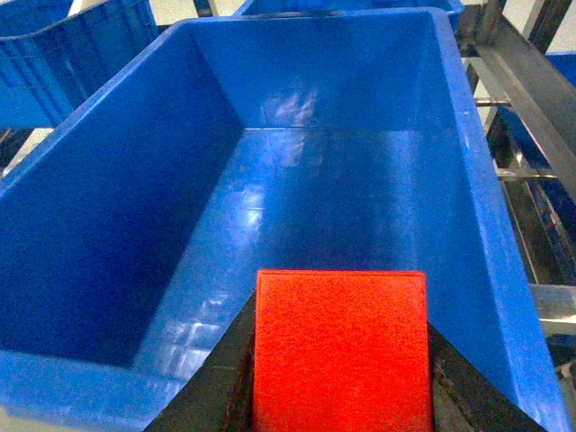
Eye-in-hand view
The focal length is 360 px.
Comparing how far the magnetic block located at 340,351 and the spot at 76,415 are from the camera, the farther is the spot at 76,415.
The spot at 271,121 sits 59.0 cm from the camera.
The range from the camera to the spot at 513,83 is 70.0 cm.
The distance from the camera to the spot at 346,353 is 7.1 cm.
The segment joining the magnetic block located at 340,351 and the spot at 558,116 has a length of 65.7 cm.
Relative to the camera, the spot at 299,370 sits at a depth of 7.1 cm.
